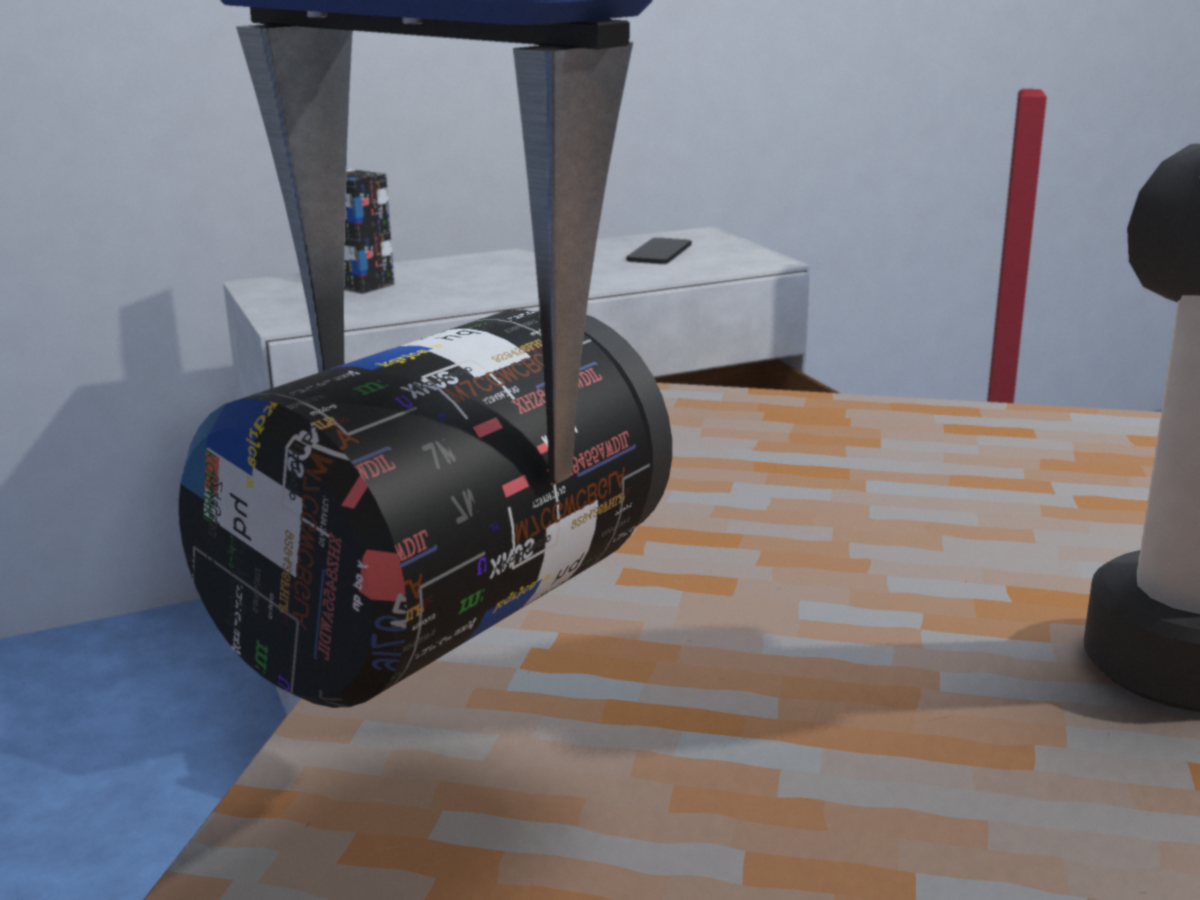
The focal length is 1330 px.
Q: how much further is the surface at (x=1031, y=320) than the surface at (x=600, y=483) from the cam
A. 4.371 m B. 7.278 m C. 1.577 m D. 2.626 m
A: D.
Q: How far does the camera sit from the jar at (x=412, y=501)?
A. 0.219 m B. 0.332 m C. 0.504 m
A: B.
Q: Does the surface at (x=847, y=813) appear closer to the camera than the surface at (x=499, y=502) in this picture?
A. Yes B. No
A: B.
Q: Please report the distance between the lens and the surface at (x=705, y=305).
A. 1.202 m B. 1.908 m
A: B.
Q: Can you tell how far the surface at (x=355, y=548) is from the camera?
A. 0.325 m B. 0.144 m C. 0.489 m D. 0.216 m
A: A.
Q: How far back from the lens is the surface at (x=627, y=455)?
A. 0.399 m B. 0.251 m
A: A.
